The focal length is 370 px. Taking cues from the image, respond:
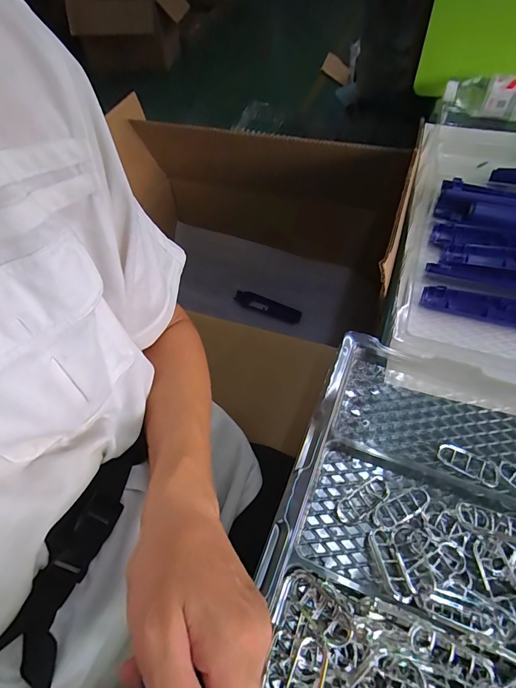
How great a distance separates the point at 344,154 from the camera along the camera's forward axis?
62.0 centimetres

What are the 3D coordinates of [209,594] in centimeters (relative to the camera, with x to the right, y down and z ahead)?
(-2.6, 13.3, 19.8)

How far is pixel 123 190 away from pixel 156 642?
0.264 metres

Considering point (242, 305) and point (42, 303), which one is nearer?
point (42, 303)

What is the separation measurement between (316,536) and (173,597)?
0.156 metres

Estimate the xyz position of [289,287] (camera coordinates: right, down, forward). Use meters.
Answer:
(0.075, -0.136, 0.896)

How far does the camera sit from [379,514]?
31.8 cm

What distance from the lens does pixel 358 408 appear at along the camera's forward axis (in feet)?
1.222

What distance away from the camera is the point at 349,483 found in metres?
0.333

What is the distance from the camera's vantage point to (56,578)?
0.881 ft

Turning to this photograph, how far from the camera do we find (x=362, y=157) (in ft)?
1.991

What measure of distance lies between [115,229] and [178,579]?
0.224 meters

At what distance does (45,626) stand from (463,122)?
0.884 m

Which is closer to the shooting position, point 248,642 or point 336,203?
point 248,642

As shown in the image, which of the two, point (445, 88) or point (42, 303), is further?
point (445, 88)

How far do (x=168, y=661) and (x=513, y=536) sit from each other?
0.273m

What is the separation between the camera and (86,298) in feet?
0.801

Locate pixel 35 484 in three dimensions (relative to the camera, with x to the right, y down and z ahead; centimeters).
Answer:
(-15.2, 9.5, 25.4)

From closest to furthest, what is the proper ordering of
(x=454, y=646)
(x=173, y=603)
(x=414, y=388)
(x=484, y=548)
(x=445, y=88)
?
(x=173, y=603), (x=454, y=646), (x=484, y=548), (x=414, y=388), (x=445, y=88)

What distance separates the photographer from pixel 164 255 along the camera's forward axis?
0.375 metres

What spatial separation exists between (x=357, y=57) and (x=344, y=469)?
1753 millimetres

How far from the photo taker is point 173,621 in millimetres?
186

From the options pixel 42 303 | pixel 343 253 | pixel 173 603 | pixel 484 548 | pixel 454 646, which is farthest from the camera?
pixel 343 253
